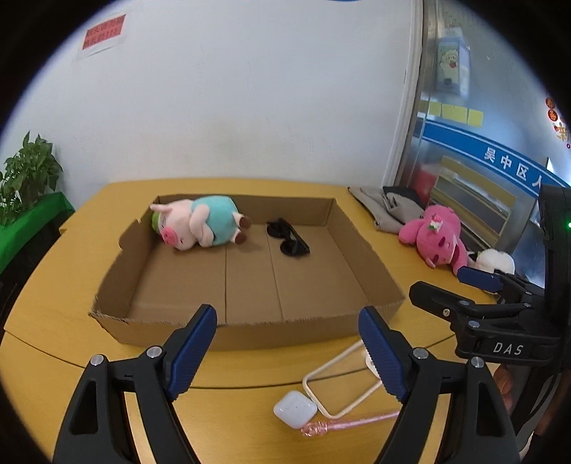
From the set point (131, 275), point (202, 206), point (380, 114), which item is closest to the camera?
point (131, 275)

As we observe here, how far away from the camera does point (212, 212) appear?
39.5cm

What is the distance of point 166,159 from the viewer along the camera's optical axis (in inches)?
29.09

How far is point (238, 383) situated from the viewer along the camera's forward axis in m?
0.232

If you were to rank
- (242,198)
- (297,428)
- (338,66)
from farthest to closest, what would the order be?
(338,66) > (242,198) > (297,428)

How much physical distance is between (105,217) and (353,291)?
2.303ft

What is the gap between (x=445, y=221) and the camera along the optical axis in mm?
506

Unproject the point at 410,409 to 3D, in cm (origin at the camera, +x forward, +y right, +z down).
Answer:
(4.5, 3.8, 5.0)

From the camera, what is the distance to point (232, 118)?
2.339ft

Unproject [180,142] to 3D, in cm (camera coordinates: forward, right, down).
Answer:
(71.5, -42.4, -40.8)

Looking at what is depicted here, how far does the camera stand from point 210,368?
0.242 metres

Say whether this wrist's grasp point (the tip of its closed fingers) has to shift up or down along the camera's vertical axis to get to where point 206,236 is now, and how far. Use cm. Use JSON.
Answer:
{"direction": "up", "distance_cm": 5.3}

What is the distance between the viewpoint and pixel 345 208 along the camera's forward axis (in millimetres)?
743

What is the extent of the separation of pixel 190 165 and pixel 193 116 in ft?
0.669

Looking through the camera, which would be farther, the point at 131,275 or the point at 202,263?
the point at 202,263

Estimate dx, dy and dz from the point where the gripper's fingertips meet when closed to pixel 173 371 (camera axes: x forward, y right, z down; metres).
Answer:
(-0.068, -0.042, 0.011)

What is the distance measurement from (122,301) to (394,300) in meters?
0.434

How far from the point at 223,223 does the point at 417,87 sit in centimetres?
107.9

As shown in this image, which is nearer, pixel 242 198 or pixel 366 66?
pixel 242 198

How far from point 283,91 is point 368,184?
597 mm

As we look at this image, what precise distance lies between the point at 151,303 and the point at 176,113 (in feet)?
2.358

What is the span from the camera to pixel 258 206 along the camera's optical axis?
0.519 meters

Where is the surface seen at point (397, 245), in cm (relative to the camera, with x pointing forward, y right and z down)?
(58.6, 32.2, -0.1)

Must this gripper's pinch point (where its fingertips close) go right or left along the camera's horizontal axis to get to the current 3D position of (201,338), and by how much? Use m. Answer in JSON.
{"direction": "left", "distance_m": 0.040}

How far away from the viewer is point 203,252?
1.393 ft

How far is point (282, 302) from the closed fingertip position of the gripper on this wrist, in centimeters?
23.2

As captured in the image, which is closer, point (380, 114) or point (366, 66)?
point (366, 66)
